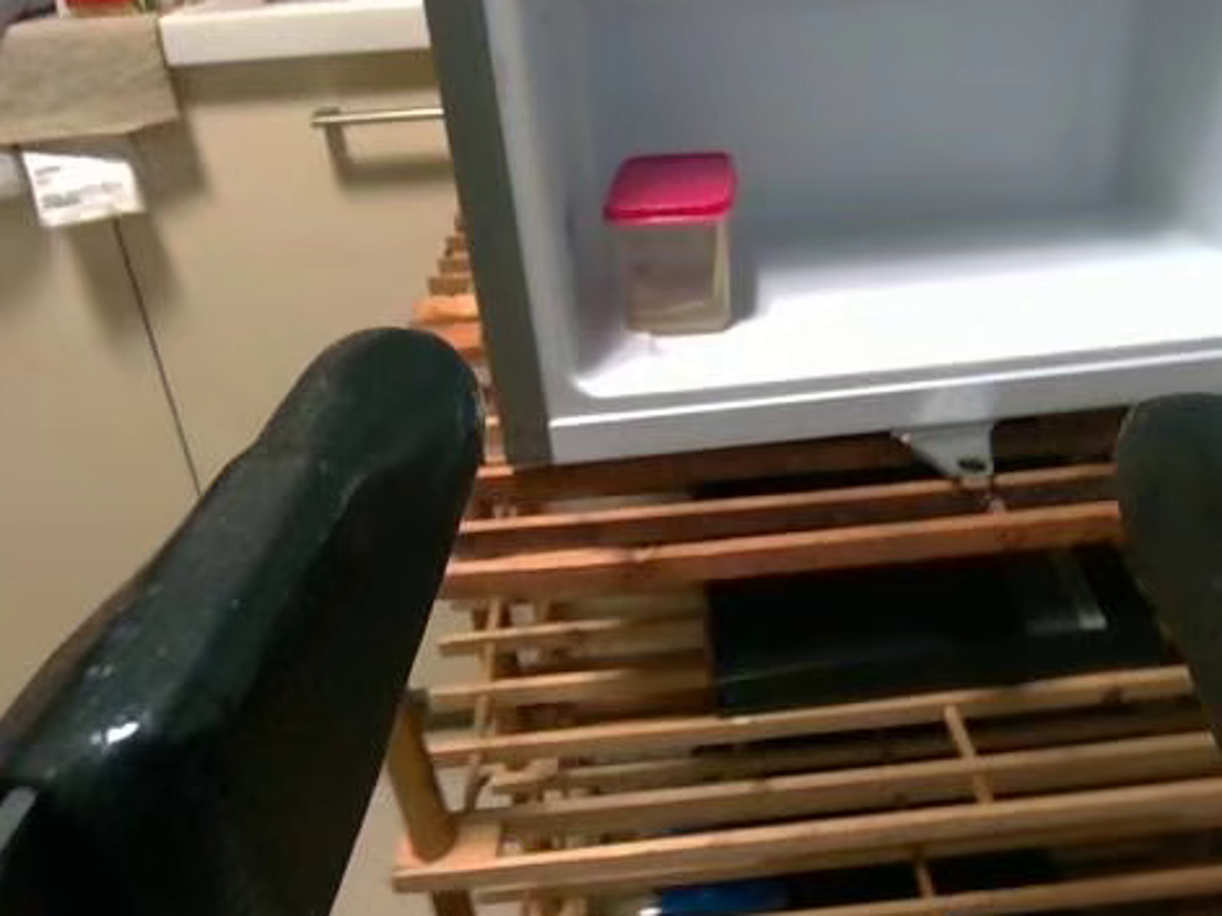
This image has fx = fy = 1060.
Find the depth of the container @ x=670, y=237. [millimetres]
502 millimetres
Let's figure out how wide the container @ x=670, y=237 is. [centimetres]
5.4 centimetres
